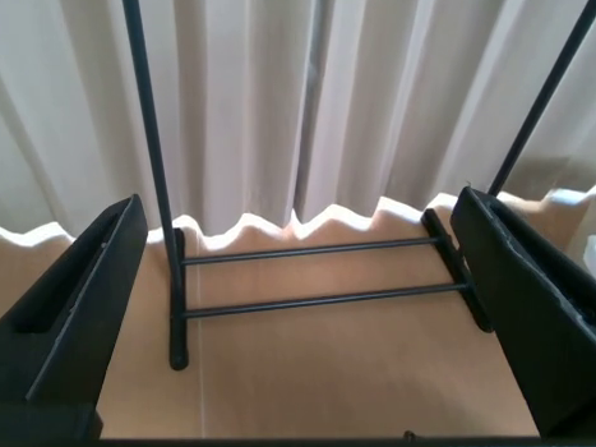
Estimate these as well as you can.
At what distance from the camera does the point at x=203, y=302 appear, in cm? 103.8 cm
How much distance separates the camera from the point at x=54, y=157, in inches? 37.1 in
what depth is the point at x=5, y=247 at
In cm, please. 111.3 cm
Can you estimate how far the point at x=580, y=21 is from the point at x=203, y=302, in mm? 942 mm
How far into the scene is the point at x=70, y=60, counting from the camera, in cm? 80.3 cm
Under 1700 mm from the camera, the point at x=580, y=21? Yes
